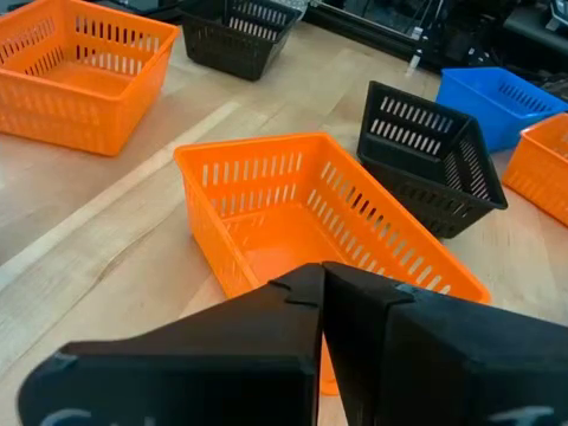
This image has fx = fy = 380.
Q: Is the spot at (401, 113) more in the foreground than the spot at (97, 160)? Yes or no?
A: no
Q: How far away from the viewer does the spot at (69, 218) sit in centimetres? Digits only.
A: 23.8
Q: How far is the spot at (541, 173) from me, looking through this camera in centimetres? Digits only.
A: 37.7
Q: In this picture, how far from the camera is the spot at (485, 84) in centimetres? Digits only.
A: 53.4
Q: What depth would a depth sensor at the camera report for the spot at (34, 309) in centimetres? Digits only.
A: 19.1
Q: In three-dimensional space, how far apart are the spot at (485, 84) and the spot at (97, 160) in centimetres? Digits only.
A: 50.9
